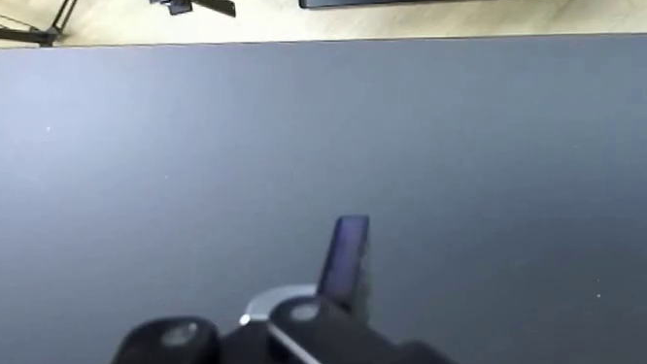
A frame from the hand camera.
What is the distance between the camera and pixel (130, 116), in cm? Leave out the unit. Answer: 63.9
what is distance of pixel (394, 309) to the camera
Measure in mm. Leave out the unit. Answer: 607
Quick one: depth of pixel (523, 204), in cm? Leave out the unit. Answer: 57.0
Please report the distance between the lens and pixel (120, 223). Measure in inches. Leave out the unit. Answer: 25.8
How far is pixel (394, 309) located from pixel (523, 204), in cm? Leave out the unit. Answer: 14.1
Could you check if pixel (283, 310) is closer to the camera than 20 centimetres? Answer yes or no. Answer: Yes
